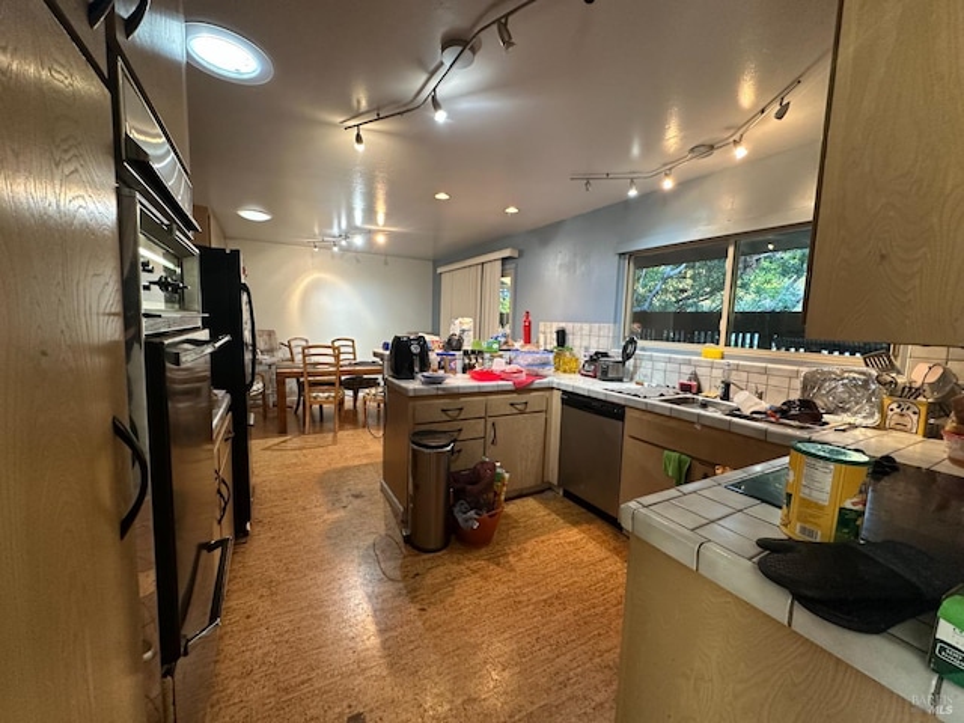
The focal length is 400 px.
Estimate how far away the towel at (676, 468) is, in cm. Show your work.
Opposite edges: (675, 451), (675, 486)
True size ≈ 18.3 cm
Size in pixels = 486 - 451 = 35 px
Depth = focal length * true size / size in pixels = 400 * 18.3 / 35 = 209.1 cm
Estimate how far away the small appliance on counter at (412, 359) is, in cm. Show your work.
Opposite edges: (409, 334), (409, 379)
True size ≈ 29.2 cm
Size in pixels = 379 - 334 = 45 px
Depth = focal length * true size / size in pixels = 400 * 29.2 / 45 = 259.6 cm
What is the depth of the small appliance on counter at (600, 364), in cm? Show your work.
Opposite edges: (582, 362), (625, 373)
True size ≈ 33.9 cm
Size in pixels = sqrt((625 - 582)^2 + (373 - 362)^2) = 44 px
Depth = focal length * true size / size in pixels = 400 * 33.9 / 44 = 308.2 cm
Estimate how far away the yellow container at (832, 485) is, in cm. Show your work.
Opposite edges: (834, 444), (820, 542)
True size ≈ 16.2 cm
Size in pixels = sqrt((834 - 820)^2 + (542 - 444)^2) = 99 px
Depth = focal length * true size / size in pixels = 400 * 16.2 / 99 = 65.5 cm
